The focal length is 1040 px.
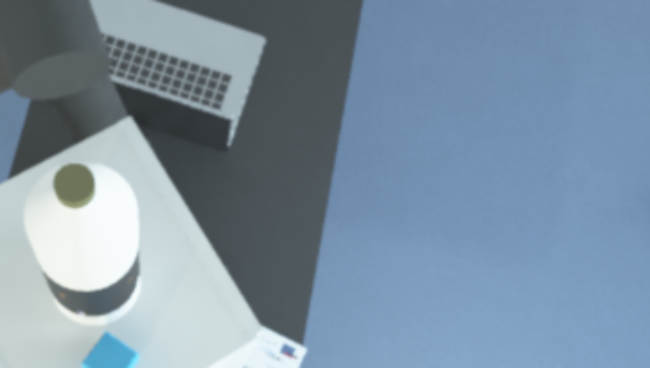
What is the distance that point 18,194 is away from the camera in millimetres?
1047

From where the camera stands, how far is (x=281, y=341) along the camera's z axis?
1.59 metres

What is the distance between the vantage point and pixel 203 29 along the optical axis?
5.918 ft

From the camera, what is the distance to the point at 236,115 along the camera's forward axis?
1.76 m

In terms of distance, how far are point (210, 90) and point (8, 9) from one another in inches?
31.17

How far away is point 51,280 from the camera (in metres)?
0.89

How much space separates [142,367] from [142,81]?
0.83m

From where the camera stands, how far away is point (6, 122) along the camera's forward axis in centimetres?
255.3

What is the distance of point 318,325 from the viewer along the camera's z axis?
251.7 cm

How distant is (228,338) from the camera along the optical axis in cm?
103.5

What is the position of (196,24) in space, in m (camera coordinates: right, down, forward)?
(-0.224, -0.278, 1.805)

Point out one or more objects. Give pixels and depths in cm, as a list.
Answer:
- cube (110, 361): 97.1 cm
- bottle (87, 241): 78.2 cm

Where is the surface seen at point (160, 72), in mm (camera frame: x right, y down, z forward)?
(-280, -190, 1766)
